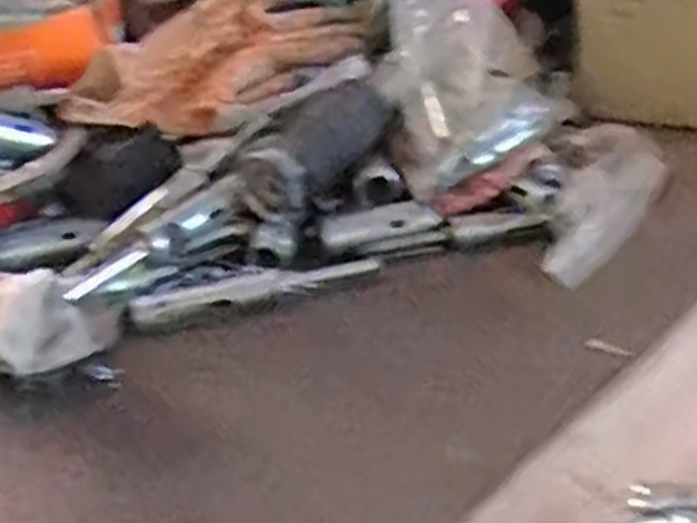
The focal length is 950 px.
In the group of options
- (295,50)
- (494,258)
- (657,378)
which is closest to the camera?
(657,378)

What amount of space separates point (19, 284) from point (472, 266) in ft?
0.823

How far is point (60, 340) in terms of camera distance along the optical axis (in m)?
0.467

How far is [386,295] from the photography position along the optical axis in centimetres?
53.3

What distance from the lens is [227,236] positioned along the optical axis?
56.2 centimetres

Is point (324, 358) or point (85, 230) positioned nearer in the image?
point (324, 358)

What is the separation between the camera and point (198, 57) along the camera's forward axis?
621 millimetres

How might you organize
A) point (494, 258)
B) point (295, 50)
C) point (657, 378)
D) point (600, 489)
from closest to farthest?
point (600, 489), point (657, 378), point (494, 258), point (295, 50)

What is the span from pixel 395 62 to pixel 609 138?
0.148 m

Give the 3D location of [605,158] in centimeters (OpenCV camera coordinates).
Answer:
(16.4, -6.6, 61.2)

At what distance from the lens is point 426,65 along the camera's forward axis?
0.614m

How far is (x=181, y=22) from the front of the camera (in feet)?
2.030

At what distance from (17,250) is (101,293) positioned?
3.33 inches

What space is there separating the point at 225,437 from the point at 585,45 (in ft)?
1.332

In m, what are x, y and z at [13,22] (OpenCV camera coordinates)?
(-0.205, -0.146, 0.569)

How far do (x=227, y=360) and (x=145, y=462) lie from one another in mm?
74

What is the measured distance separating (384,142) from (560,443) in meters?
0.232

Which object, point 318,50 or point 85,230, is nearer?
point 85,230

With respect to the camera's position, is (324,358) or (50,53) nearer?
(324,358)

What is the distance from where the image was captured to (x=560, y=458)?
435 mm

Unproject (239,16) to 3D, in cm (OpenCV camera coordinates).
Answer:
(-7.4, -16.6, 63.5)

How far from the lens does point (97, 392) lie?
472mm

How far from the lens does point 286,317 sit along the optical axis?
51.6 cm
